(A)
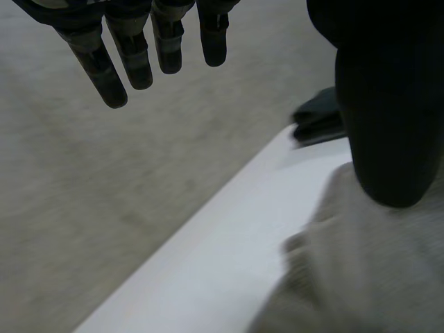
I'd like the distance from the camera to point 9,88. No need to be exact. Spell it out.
Twenty-three inches
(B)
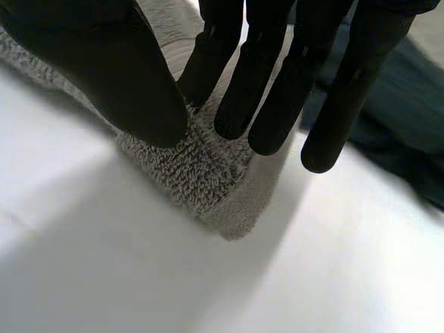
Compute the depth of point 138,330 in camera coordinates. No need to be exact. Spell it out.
Four inches
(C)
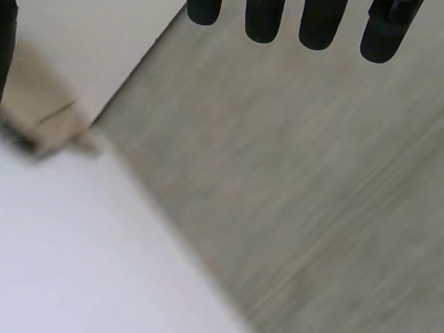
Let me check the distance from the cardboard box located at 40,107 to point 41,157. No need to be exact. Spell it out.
Three inches
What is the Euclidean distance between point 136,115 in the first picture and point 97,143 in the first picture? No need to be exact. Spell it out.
Five inches
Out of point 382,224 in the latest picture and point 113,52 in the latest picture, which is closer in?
Point 382,224 in the latest picture
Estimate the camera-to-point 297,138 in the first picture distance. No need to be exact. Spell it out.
Twenty-five inches
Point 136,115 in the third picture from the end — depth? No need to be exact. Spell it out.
Twenty-eight inches
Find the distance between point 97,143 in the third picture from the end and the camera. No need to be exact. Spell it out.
Twenty-six inches
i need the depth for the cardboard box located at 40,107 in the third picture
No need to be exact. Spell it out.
Twenty-four inches
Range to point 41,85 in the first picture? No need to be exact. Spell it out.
Twenty-four inches
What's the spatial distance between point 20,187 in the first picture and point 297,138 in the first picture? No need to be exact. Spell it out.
Twenty-four inches
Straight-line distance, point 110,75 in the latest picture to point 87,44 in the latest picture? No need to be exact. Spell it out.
Three inches
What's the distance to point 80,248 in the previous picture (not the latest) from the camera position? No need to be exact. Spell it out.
Four inches
